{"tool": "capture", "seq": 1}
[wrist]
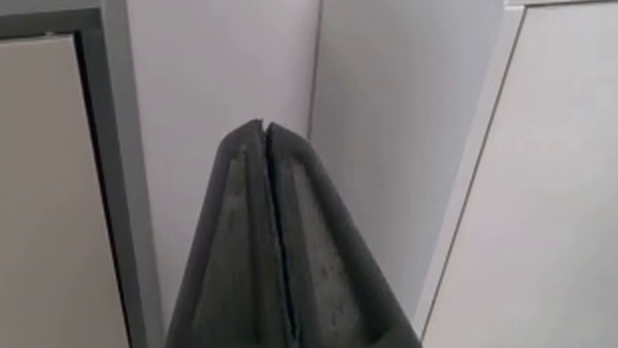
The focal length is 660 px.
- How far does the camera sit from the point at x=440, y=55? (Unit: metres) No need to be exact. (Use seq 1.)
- ~0.35 m
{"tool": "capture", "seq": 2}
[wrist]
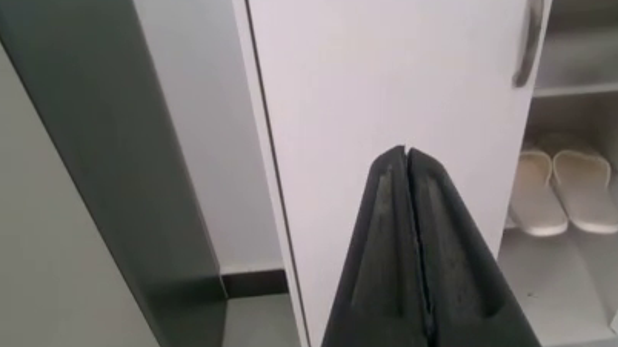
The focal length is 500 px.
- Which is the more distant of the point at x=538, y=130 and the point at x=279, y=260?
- The point at x=279, y=260
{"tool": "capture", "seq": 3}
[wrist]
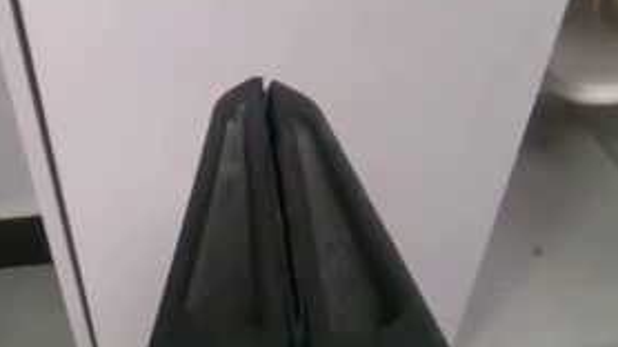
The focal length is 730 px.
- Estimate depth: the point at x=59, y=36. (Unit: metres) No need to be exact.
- ~0.29 m
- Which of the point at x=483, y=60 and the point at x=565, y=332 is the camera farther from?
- The point at x=565, y=332
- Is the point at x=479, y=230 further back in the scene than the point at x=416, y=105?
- Yes
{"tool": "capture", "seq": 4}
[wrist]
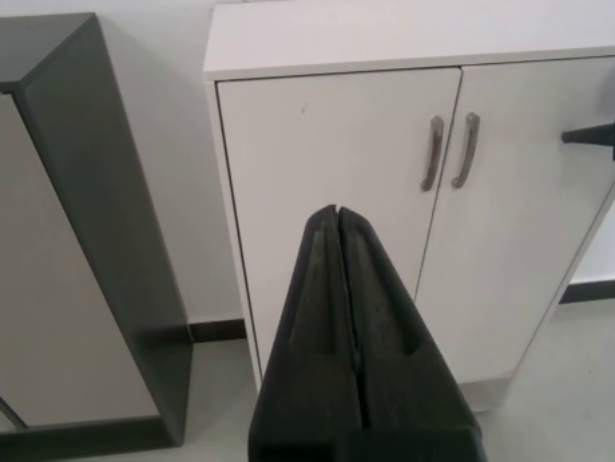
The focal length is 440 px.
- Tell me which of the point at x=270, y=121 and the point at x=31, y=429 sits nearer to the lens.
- The point at x=270, y=121
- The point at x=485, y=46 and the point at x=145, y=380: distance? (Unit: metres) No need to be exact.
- ~0.66 m
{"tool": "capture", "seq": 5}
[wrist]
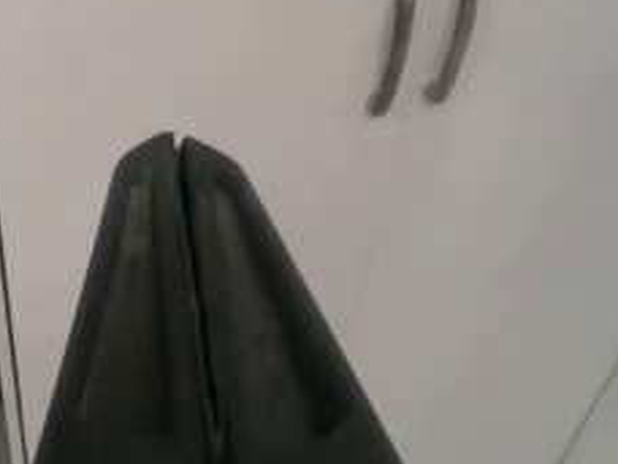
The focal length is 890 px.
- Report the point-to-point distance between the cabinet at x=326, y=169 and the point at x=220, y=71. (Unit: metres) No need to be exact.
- ~0.10 m
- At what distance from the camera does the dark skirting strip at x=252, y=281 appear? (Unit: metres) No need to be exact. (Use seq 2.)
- ~0.96 m
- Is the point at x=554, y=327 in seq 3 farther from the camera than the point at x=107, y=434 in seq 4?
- No
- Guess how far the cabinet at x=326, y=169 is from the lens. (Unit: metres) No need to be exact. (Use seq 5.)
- ~0.55 m
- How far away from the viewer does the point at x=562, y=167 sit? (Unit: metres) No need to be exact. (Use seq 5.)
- ~0.61 m
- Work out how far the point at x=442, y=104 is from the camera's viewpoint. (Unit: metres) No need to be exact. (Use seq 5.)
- ~0.54 m
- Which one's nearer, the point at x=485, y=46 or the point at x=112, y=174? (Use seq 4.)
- The point at x=485, y=46
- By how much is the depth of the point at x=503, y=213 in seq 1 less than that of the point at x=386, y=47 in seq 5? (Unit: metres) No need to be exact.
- 0.12 m
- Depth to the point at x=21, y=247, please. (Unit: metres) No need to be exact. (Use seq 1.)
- ~0.33 m
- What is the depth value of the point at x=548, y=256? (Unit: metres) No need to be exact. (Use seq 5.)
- ~0.66 m
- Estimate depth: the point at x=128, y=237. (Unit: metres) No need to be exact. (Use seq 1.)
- ~0.34 m
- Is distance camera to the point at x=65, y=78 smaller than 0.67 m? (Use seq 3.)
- Yes
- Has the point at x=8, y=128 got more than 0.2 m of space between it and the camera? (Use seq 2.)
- Yes
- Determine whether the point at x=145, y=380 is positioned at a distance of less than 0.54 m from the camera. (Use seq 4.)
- No
